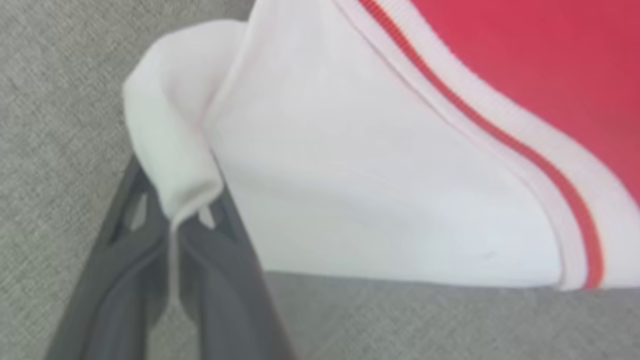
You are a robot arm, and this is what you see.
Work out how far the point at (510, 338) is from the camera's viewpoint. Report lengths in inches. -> 6.9
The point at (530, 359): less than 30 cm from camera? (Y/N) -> Y
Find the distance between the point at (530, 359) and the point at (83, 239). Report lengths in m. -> 0.132
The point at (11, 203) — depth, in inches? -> 6.0
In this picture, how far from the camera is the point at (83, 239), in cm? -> 15.5
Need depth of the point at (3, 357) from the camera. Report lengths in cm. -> 14.8
